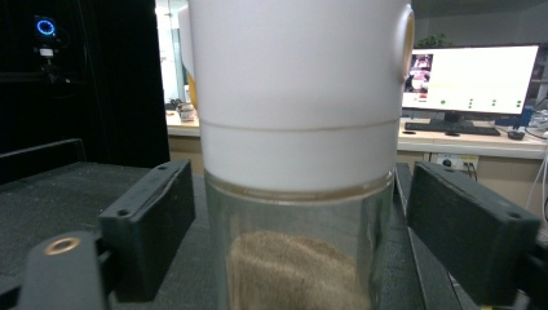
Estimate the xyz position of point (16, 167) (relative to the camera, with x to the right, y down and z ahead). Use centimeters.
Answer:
(-26.7, 1.3, 28.9)

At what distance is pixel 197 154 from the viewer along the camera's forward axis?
1.72 meters

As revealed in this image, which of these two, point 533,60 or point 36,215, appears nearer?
point 36,215

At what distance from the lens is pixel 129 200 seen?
0.241 feet

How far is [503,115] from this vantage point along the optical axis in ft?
4.67

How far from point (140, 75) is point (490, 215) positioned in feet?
4.61

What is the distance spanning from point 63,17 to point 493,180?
76.47 inches

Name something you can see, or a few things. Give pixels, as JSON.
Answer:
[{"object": "jar", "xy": [297, 160]}]

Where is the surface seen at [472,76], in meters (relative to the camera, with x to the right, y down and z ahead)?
(1.020, -0.401, 1.431)

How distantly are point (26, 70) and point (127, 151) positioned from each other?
0.49m

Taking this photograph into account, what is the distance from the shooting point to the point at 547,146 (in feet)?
3.79

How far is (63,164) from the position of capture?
0.34m

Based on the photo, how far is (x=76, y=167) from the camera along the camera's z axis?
1.093 feet

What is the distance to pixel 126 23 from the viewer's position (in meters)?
1.19

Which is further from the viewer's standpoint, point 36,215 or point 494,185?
point 494,185

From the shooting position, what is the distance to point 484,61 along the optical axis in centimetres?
139.9

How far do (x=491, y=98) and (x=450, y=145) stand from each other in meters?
0.46

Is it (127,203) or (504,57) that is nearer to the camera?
(127,203)
